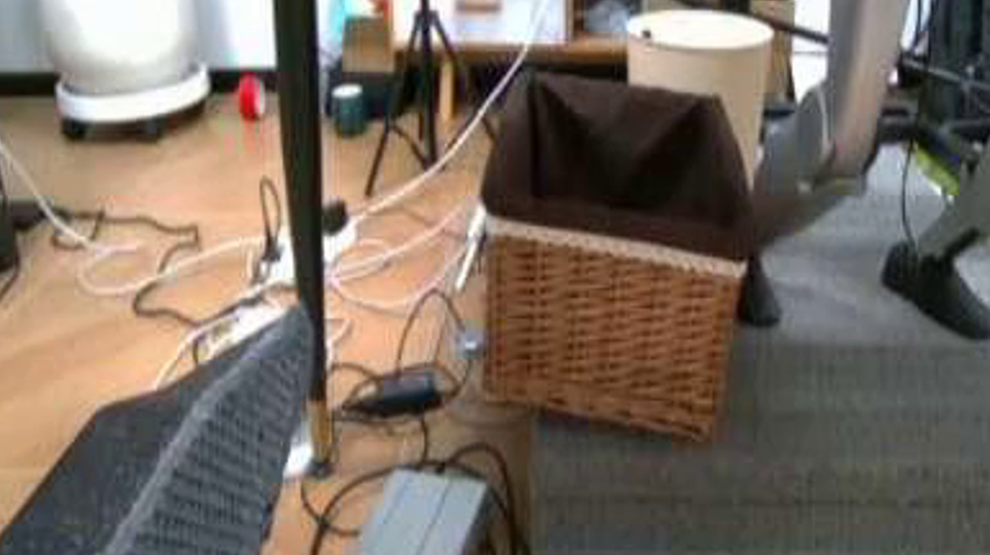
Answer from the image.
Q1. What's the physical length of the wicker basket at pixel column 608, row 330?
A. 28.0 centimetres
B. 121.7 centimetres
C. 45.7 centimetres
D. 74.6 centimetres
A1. A

